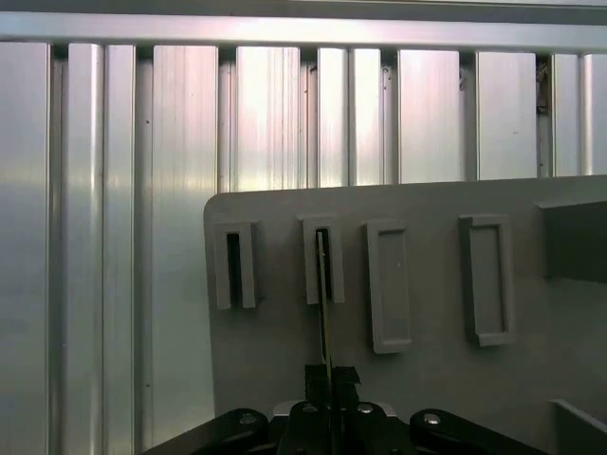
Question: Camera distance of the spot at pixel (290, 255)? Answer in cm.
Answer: 17.4 cm.

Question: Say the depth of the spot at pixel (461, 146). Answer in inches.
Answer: 7.3 in.

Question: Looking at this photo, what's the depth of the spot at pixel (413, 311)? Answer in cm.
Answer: 17.5 cm.

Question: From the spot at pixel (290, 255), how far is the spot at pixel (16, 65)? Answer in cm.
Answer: 15.9 cm.

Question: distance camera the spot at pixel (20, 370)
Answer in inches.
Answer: 6.9 in.

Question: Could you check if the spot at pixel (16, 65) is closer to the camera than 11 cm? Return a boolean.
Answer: False

